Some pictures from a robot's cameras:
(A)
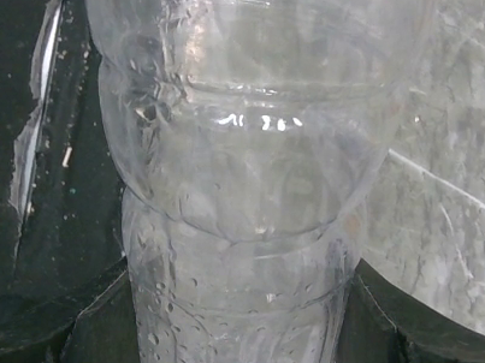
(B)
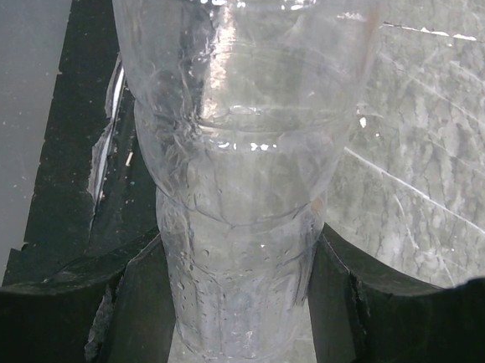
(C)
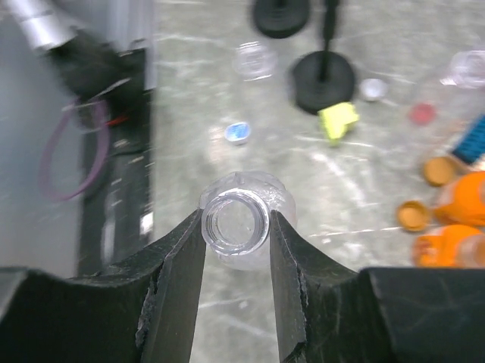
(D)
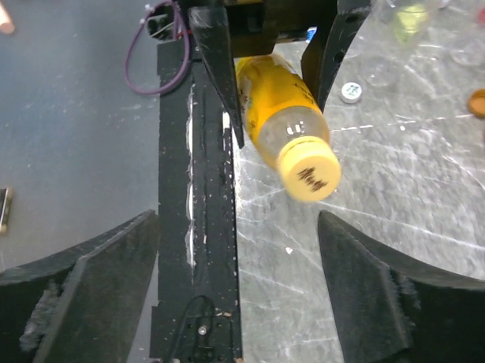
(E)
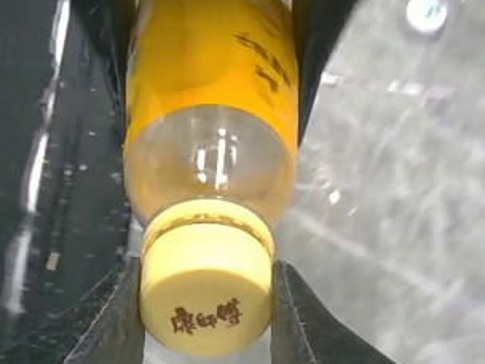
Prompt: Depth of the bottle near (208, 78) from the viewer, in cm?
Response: Roughly 16.4cm.

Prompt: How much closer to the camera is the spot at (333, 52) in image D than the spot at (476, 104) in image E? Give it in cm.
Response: 24.4cm.

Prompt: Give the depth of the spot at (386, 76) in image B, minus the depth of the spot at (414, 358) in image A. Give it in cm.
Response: 20.0cm.

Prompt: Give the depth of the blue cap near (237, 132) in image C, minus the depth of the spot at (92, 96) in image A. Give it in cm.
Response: 18.9cm.

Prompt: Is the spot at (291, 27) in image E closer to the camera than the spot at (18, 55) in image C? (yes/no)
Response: Yes.

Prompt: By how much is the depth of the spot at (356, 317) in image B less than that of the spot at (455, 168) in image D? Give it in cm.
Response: 35.4cm.

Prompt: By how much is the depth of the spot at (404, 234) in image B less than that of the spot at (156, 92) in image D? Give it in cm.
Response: 27.2cm.

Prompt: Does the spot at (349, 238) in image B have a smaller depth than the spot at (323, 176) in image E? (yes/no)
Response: Yes.

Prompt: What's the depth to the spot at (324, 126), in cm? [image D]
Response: Roughly 19.0cm.

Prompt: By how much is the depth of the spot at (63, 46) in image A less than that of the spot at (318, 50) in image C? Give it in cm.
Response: 21.2cm.

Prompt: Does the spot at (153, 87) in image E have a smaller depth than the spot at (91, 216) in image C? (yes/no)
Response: Yes.

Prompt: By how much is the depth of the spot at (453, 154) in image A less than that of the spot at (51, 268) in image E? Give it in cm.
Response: 13.5cm.

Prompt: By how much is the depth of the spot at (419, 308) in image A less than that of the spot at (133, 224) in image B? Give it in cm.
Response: 17.7cm.

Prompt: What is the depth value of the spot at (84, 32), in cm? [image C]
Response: Roughly 38.2cm.

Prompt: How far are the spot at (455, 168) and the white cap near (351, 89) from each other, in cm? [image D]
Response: Roughly 18.4cm.

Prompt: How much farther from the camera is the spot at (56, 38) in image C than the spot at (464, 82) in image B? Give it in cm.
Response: 10.0cm.

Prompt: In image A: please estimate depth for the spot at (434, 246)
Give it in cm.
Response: Roughly 26.5cm.

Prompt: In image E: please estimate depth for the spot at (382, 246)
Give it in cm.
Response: Roughly 42.1cm.

